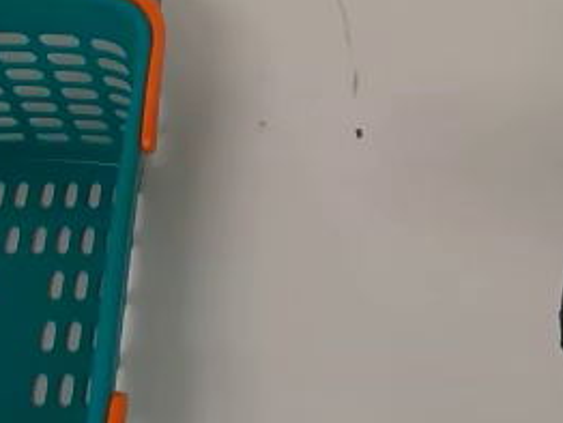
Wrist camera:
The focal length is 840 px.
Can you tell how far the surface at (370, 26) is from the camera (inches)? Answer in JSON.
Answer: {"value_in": 20.8}
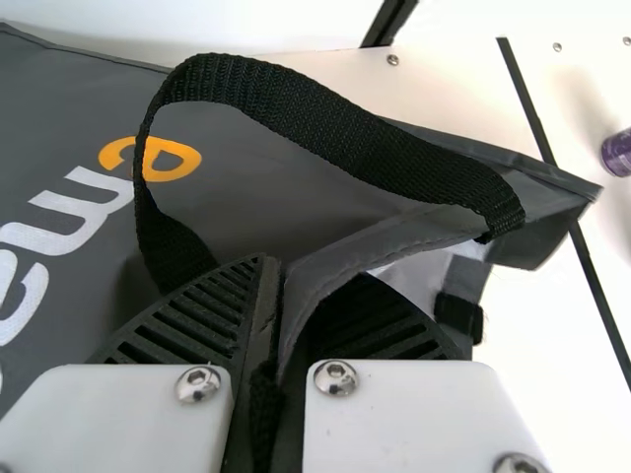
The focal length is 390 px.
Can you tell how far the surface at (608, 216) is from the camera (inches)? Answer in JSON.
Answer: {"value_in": 18.5}
